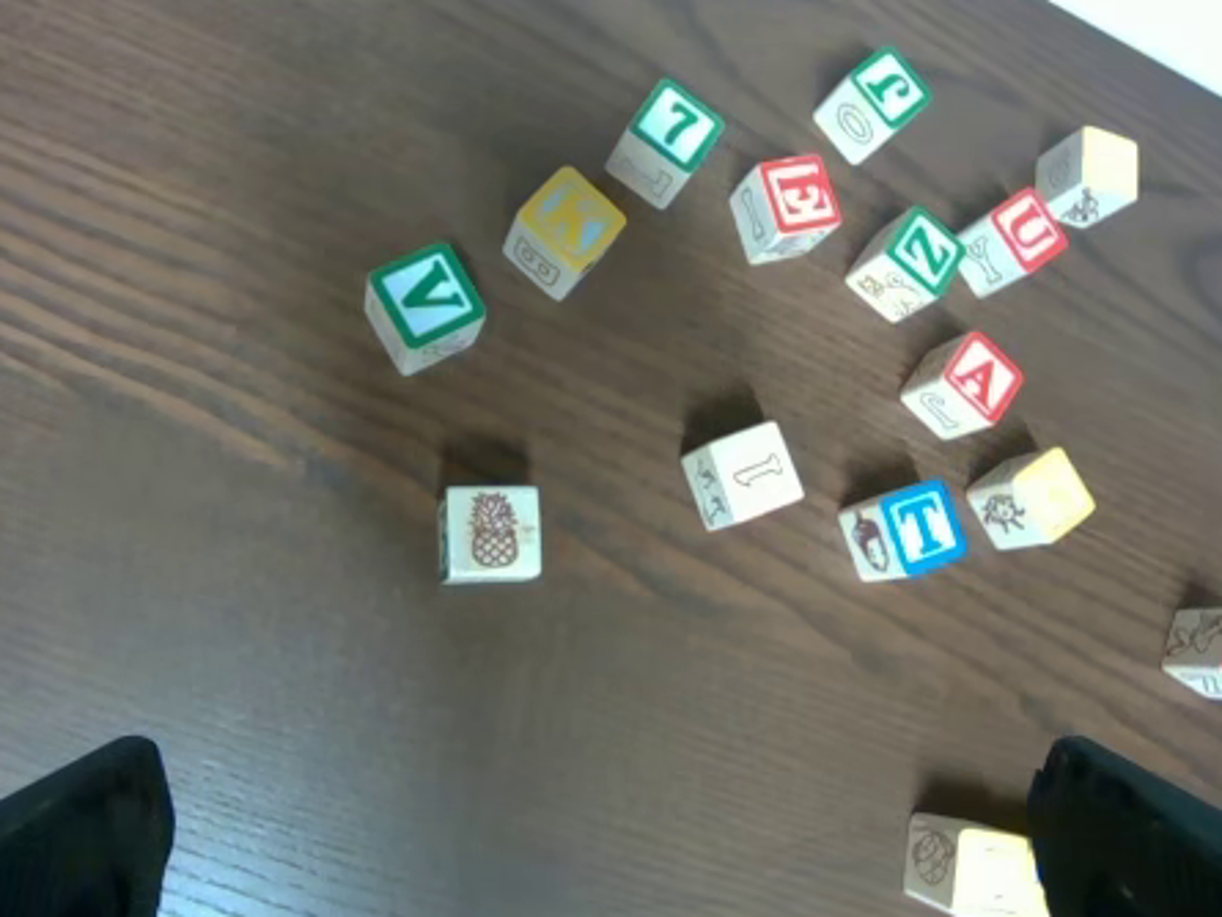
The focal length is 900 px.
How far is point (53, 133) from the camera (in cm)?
30.4
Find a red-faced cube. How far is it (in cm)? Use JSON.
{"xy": [962, 388], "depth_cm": 35.1}
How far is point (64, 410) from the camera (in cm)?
28.9
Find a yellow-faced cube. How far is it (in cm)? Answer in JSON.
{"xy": [567, 229], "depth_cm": 31.6}
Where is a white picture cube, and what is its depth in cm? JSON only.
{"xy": [742, 479], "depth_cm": 31.8}
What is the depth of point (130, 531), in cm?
28.8
